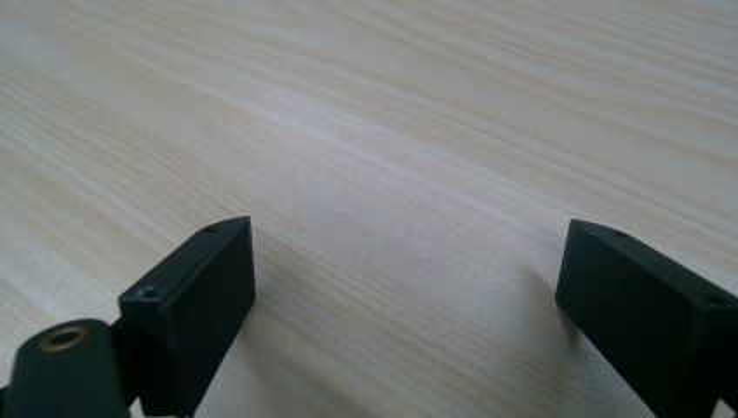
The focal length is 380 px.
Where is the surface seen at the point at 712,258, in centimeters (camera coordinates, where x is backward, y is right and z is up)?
(-11.1, 10.2, -1.5)

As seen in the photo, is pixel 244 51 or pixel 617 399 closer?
pixel 617 399

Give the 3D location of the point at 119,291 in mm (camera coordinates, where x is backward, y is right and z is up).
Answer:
(-105, -69, -23)

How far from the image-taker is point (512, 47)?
152 mm

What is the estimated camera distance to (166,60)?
0.482 feet

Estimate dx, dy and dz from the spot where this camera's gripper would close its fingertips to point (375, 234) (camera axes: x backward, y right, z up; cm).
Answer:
(-0.1, -0.7, -0.1)

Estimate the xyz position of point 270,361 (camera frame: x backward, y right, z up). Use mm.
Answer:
(-97, -25, -39)

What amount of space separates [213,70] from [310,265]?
0.089m

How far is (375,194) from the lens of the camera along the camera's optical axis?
0.393 feet

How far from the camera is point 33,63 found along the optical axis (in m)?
0.146

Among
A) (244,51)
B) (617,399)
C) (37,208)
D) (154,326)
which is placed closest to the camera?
(154,326)

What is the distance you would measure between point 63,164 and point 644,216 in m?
0.188

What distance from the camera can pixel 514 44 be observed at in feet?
0.502

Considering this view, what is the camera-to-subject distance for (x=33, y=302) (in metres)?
0.103

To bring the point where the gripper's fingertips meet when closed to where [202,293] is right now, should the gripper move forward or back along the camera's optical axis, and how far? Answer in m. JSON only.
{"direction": "back", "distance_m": 0.047}

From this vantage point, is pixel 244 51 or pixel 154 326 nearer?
pixel 154 326

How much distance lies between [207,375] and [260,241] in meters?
0.048

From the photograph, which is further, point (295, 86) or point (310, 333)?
point (295, 86)

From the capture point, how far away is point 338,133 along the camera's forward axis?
13.1cm

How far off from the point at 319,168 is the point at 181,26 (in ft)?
0.306

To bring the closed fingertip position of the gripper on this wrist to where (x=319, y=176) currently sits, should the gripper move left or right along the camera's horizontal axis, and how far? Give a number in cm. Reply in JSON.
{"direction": "left", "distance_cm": 2.5}

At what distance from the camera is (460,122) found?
0.439 feet

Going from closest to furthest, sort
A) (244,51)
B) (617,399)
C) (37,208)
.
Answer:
(617,399) → (37,208) → (244,51)

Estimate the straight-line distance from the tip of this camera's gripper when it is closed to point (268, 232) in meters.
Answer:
0.039

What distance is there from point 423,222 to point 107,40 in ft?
0.482

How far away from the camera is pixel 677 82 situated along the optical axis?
0.144m
